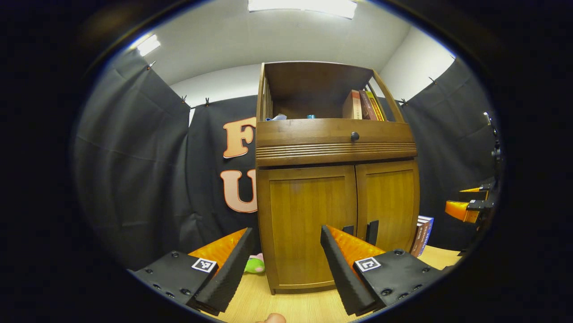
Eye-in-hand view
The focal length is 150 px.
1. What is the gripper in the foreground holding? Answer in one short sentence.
The gripper isn't holding anything.
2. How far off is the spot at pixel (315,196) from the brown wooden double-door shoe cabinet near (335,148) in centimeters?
16
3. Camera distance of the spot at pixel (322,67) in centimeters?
58
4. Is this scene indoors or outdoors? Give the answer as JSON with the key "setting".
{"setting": "indoors"}
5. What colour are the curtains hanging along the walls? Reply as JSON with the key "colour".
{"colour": "black"}
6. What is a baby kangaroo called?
A joey
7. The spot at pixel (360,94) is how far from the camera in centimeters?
59
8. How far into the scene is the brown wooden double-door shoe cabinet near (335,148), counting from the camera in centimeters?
38
